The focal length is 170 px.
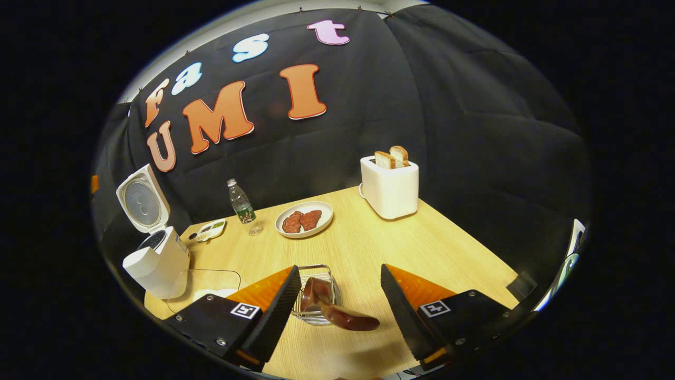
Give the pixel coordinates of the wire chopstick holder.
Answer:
(316, 295)

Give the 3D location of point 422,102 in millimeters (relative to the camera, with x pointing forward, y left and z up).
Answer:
(617, -394, 483)

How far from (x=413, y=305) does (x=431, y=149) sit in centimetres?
79.3

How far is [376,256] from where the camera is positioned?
1.108 ft

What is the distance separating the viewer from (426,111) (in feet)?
2.032

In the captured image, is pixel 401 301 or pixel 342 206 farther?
pixel 342 206

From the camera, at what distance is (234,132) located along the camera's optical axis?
578 mm

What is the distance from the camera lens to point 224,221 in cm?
63.9

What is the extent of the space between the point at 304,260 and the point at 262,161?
503mm

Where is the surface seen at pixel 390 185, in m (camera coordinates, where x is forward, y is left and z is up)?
(0.400, -0.128, 0.022)

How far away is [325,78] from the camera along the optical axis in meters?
0.551

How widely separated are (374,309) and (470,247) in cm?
25.2

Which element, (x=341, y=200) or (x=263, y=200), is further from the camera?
(x=263, y=200)

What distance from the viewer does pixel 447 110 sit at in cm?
51.9

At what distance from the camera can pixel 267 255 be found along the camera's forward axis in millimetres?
406

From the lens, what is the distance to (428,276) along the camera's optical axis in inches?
9.75

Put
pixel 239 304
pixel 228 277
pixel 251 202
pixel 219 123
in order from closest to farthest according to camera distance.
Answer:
pixel 239 304, pixel 228 277, pixel 219 123, pixel 251 202

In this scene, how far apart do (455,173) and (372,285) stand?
0.633 m
